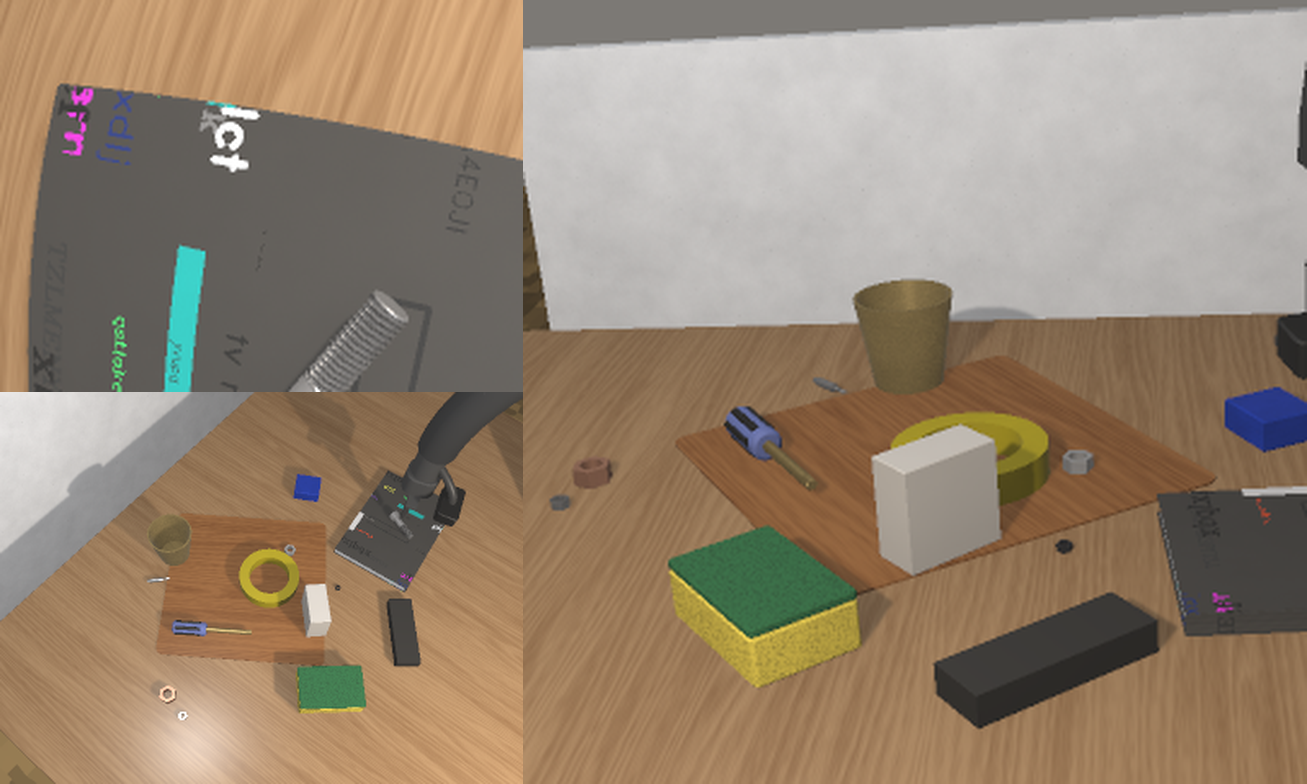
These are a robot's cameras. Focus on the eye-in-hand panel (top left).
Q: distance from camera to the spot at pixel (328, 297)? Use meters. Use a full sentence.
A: The range from the camera to the spot at pixel (328, 297) is 0.148 meters.
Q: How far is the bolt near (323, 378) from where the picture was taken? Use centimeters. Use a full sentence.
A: The z-distance from the camera to the bolt near (323, 378) is 13.3 centimeters.
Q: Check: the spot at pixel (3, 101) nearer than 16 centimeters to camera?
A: no
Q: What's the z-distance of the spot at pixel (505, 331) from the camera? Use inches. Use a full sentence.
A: The camera is separated from the spot at pixel (505, 331) by 5.1 inches.
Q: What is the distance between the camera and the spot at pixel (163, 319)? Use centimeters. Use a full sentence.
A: From the lens, the spot at pixel (163, 319) is about 16.7 centimeters away.
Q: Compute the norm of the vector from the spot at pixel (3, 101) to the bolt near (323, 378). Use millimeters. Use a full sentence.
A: Going straight from the spot at pixel (3, 101) to the bolt near (323, 378) covers 177 millimeters.
